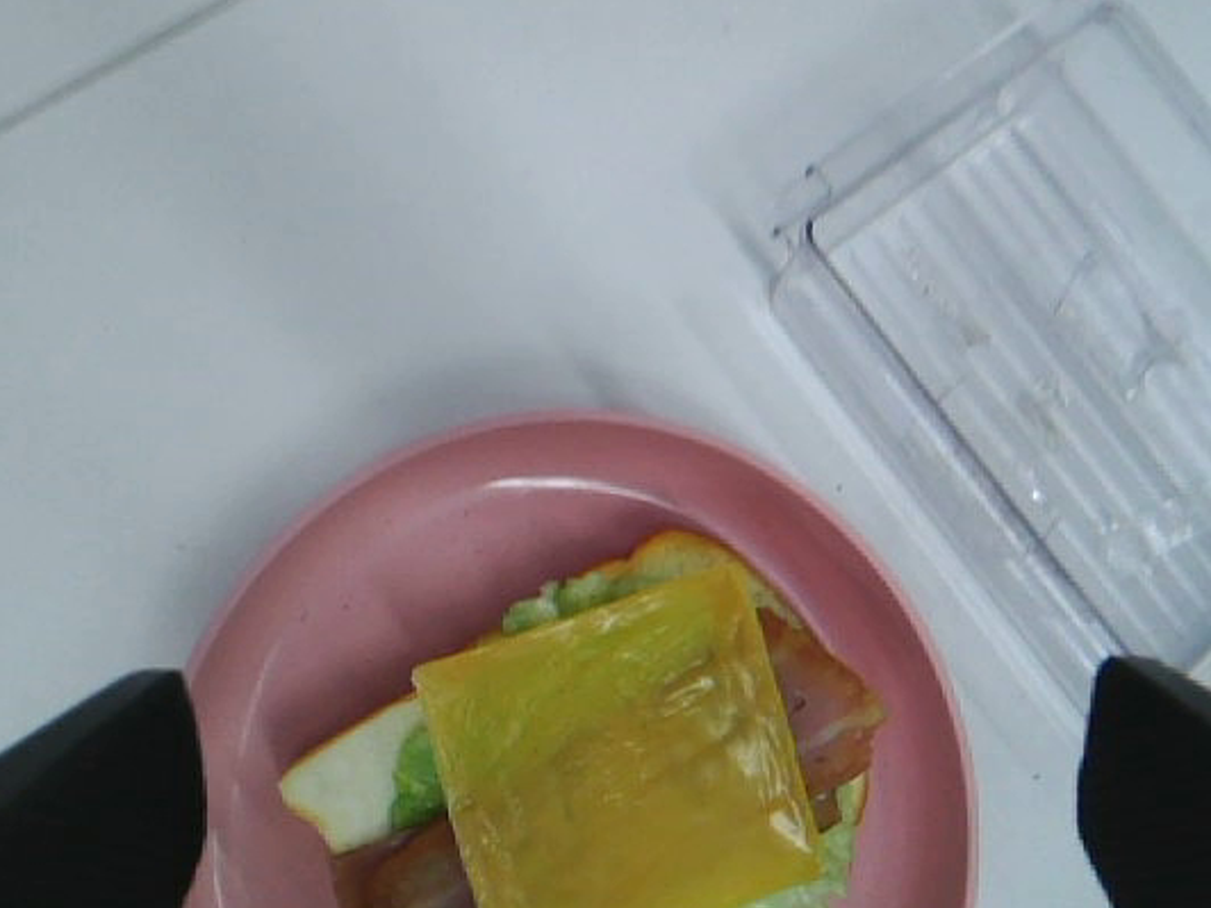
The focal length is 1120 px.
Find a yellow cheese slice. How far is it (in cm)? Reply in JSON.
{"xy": [613, 743], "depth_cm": 28.9}
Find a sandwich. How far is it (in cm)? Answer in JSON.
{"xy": [588, 834], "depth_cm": 28.2}
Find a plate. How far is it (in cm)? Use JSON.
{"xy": [410, 560], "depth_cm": 31.4}
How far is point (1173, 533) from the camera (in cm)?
37.2
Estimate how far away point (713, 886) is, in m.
0.286
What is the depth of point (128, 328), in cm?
31.4
